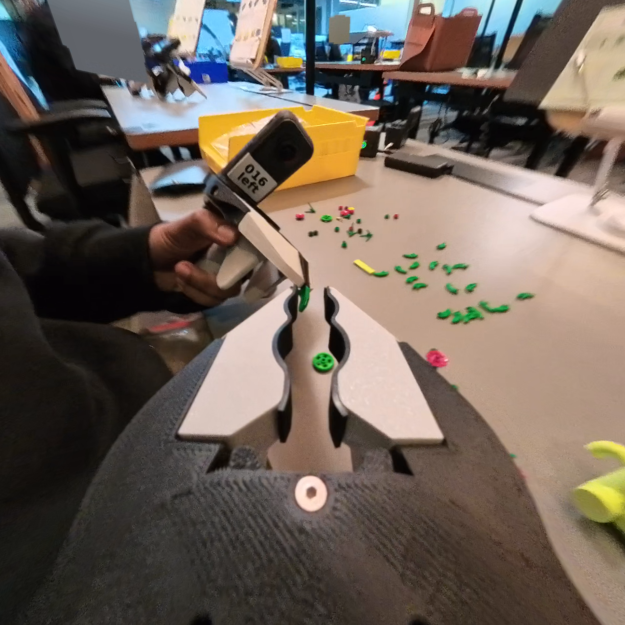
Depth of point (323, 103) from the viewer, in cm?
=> Approximately 95.4 centimetres.
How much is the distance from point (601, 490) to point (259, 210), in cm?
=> Approximately 29.3 centimetres.
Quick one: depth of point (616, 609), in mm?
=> Approximately 128 millimetres.
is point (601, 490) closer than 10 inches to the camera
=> Yes.
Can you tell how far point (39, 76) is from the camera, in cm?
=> Approximately 162.1 centimetres.
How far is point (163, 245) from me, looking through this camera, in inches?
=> Approximately 8.9 inches.
